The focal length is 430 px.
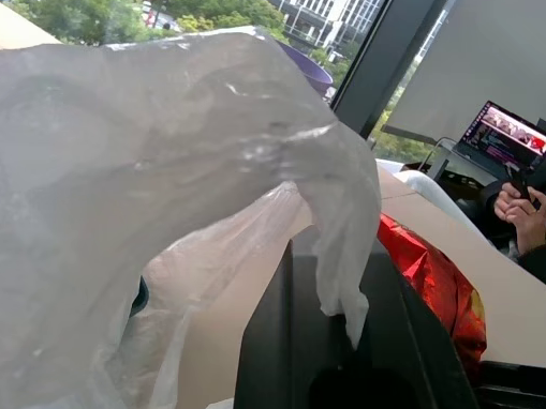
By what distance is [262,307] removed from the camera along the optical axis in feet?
0.226

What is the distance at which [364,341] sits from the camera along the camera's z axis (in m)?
0.061

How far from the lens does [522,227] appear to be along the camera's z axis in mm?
918

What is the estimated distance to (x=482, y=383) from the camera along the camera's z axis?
25.2cm

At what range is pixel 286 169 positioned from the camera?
0.072 m

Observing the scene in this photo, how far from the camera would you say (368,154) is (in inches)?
2.82

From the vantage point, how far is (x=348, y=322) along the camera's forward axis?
0.063 m

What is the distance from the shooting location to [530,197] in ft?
3.061

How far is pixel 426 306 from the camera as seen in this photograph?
0.210ft
